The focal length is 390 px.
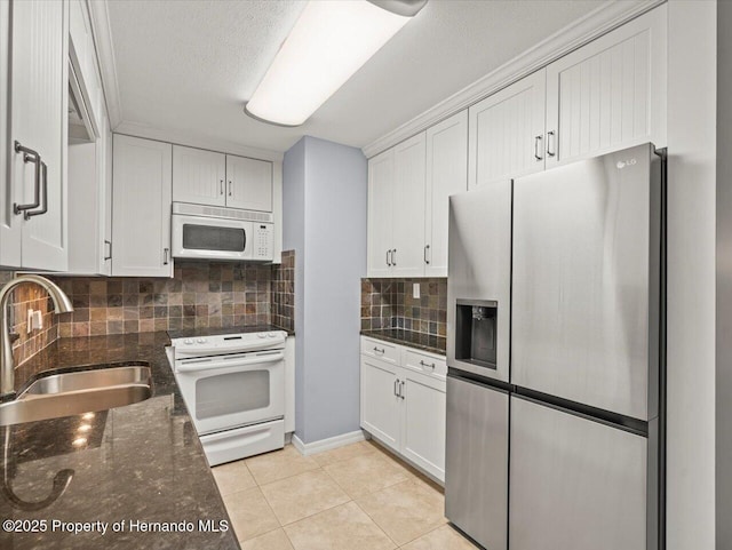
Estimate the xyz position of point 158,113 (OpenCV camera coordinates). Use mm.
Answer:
(-1354, -1052, 2553)

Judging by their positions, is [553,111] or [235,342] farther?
[235,342]

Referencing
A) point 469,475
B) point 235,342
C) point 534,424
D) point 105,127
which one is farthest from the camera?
point 235,342

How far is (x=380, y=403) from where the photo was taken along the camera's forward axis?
2879 mm

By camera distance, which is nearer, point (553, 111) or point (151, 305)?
point (553, 111)

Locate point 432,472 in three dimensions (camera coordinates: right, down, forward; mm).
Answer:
(406, 1199, 2373)

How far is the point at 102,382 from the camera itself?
1.86m

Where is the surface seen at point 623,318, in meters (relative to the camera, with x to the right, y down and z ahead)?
(0.88, 0.15, 1.34)

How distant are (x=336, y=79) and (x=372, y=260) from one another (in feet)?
4.71

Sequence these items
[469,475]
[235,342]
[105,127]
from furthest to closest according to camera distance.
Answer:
[235,342]
[105,127]
[469,475]

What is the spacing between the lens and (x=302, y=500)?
2285 millimetres

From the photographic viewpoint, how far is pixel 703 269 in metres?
1.29

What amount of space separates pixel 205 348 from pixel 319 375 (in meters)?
0.84

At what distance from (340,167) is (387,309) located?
4.04 ft

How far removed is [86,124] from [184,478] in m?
1.61

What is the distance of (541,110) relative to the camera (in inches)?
72.2

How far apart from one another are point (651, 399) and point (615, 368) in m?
0.14

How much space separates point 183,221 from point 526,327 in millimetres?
2450

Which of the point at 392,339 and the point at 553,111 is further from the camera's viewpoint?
the point at 392,339

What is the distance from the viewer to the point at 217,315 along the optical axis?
132 inches

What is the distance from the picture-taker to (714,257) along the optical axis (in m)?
1.27

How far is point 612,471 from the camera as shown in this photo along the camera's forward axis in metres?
1.36

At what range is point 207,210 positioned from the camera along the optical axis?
3.01 meters
